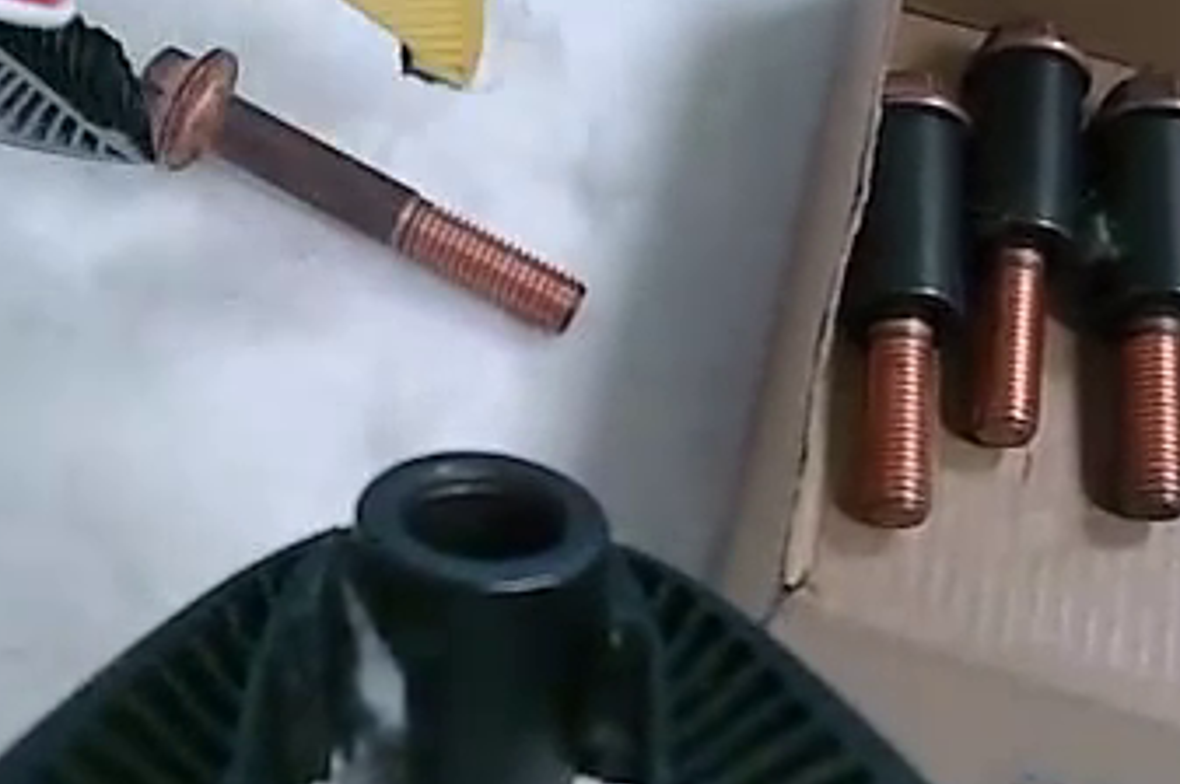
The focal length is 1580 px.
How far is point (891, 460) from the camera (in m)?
0.22
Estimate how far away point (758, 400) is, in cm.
23.6
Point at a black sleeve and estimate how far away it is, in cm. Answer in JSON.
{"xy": [474, 701], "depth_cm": 11.7}
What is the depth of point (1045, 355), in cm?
23.9
